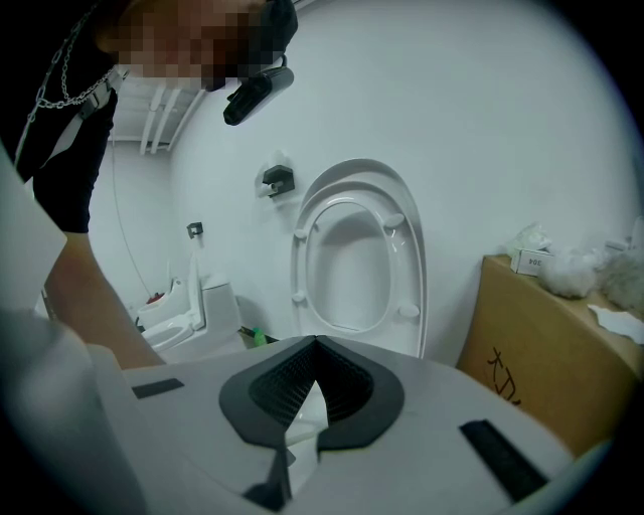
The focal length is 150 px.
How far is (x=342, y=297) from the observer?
457 mm

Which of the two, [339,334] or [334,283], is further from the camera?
[334,283]

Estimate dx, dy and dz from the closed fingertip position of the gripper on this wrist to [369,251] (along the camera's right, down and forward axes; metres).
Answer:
(0.150, -0.083, 0.302)

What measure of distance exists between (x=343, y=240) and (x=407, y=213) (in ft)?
0.635

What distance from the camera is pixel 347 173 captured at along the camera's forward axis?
1.399 ft

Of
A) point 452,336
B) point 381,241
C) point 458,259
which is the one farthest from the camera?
point 452,336

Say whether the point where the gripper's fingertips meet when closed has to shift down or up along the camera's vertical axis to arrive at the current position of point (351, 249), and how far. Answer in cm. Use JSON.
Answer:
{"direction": "up", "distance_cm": 9.0}

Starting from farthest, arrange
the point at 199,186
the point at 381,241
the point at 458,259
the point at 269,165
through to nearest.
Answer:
the point at 199,186 → the point at 269,165 → the point at 458,259 → the point at 381,241

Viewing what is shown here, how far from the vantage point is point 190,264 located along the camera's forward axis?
34.46 inches

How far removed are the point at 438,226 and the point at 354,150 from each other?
17.52 inches

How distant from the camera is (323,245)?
483 mm

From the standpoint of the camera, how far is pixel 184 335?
0.638 m

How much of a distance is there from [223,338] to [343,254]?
3.015 feet

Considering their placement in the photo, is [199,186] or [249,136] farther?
[199,186]

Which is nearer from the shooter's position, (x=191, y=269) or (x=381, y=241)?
(x=381, y=241)

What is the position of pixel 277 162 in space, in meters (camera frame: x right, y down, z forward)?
(-0.199, -0.486, 0.642)

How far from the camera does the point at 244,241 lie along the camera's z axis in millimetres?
988

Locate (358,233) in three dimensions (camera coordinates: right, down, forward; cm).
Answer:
(11.6, -8.3, 42.3)

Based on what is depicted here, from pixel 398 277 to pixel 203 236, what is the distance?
66.51 inches

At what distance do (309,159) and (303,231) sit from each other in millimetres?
442

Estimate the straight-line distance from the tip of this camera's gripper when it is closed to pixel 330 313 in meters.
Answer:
0.375

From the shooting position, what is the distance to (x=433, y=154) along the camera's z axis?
15.84 inches

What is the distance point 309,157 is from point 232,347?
1229 mm

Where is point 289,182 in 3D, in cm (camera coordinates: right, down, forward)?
(-14.5, -39.8, 69.2)

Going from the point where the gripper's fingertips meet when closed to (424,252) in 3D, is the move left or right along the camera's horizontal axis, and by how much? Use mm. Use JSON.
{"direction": "right", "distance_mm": 237}

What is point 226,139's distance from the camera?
2.860 feet

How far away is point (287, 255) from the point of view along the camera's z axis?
82.4 centimetres
